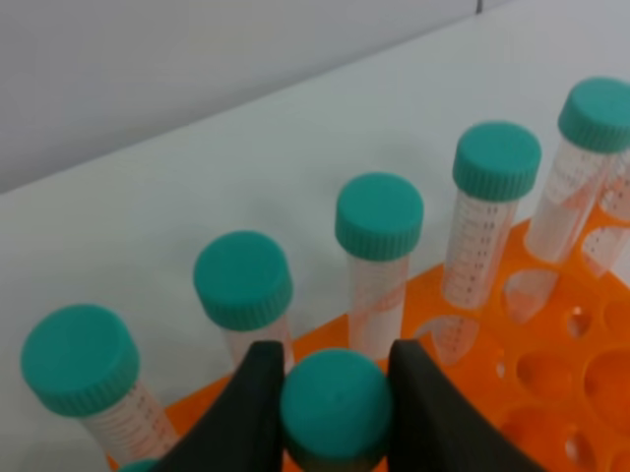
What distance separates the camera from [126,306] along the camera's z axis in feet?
0.86

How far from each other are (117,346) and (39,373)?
15 mm

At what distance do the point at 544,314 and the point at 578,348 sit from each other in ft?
0.10

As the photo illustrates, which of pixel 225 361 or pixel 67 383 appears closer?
pixel 67 383

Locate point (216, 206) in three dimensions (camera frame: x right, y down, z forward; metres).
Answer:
(-0.052, -0.017, 0.298)

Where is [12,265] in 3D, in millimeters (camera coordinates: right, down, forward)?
(-143, 12, 279)

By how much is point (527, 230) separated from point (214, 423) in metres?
0.14

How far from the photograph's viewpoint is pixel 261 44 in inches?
13.00

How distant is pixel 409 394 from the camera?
9.9cm

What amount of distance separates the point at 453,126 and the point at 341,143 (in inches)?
2.47

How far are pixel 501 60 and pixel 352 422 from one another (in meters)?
0.31

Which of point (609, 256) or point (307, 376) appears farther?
point (609, 256)

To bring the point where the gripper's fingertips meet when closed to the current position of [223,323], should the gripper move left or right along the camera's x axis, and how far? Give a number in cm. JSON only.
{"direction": "left", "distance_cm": 2.5}

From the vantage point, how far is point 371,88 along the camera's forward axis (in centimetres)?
35.3

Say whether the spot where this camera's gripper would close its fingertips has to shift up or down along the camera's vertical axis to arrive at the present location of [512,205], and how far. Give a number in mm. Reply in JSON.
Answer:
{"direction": "up", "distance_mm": 39}

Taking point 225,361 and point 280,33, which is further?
point 280,33

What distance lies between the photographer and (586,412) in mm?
180

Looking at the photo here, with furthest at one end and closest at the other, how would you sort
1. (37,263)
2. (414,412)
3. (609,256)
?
(37,263), (609,256), (414,412)

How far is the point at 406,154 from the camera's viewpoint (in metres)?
0.32

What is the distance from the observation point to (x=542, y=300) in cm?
21.4

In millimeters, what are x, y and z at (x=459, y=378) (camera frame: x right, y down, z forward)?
(45, 45, 197)

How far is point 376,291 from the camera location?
15.8 centimetres

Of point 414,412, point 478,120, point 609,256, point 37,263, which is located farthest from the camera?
point 478,120

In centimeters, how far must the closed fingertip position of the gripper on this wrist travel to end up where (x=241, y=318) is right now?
2.5

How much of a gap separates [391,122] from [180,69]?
117 mm

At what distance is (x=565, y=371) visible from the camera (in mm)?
189

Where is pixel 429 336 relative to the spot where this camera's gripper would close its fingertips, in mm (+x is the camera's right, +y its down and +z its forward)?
(33, 3, 77)
